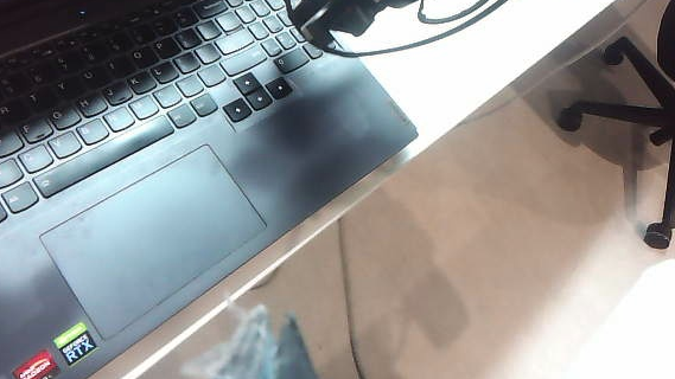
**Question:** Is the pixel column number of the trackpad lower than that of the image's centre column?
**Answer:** yes

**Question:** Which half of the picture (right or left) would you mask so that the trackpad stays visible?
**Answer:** right

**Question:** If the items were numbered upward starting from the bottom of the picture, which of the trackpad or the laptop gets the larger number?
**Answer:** the laptop

